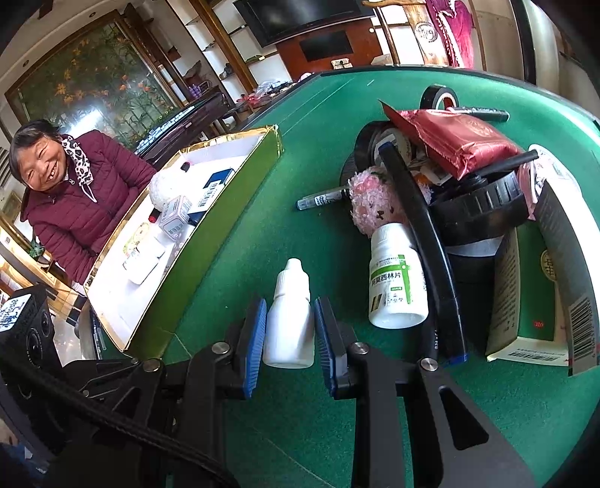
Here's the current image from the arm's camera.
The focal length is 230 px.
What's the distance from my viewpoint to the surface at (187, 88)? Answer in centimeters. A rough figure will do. It's 234 centimeters away.
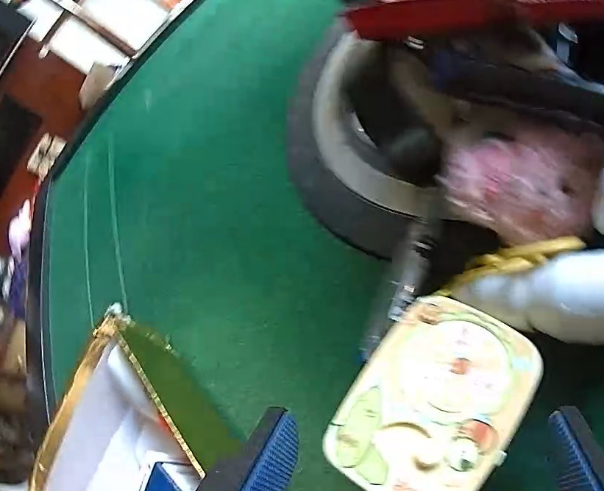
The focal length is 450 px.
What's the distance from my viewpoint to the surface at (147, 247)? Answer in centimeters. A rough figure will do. It's 32 centimeters away.
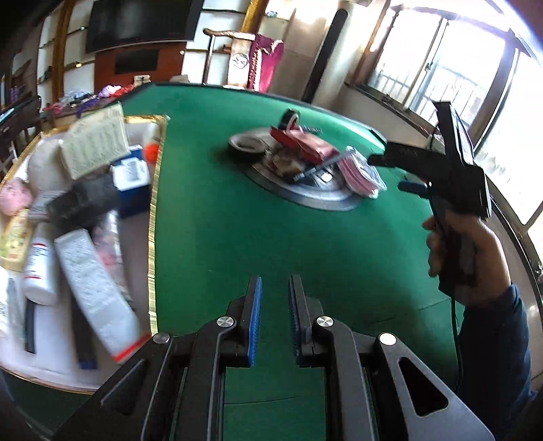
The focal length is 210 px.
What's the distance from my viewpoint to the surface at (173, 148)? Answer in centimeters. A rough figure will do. It's 25 centimeters away.
